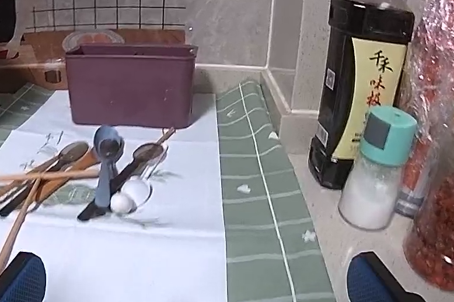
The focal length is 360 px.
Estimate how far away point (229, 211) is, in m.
0.348
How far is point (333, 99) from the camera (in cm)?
35.6
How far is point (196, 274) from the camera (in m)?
0.270
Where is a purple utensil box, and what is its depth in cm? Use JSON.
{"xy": [118, 84], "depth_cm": 48.2}
